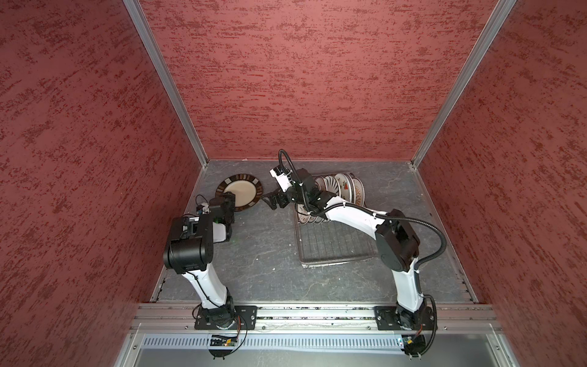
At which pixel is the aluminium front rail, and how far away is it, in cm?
(279, 325), 73.8 cm
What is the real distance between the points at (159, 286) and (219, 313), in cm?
36.7
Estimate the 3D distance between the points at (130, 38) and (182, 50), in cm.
15.7
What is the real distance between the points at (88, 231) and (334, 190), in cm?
78.1
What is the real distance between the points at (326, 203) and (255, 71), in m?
0.621
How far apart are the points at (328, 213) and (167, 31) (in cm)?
86.0
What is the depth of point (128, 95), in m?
0.725
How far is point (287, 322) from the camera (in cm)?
74.5
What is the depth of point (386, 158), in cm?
129.2
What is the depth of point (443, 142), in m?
1.060
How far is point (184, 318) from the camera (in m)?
0.762
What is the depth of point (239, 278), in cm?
84.0
